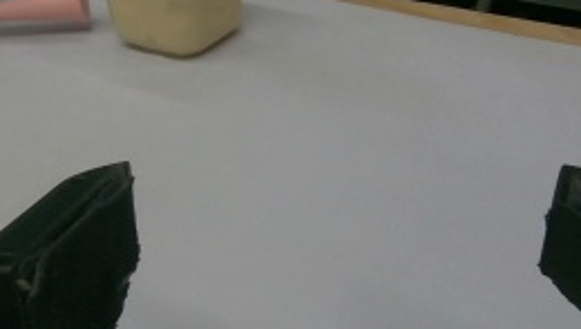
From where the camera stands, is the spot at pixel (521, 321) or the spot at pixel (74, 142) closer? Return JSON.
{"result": "spot at pixel (521, 321)"}
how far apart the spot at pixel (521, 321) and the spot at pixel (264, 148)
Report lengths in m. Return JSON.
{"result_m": 0.15}
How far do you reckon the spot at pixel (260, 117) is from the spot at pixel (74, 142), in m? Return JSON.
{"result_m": 0.11}
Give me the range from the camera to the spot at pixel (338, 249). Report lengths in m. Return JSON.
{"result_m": 0.21}
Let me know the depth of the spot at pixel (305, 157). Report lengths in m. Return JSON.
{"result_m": 0.26}
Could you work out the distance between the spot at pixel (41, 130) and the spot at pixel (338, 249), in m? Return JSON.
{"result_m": 0.19}
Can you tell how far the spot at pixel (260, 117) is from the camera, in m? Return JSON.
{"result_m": 0.30}
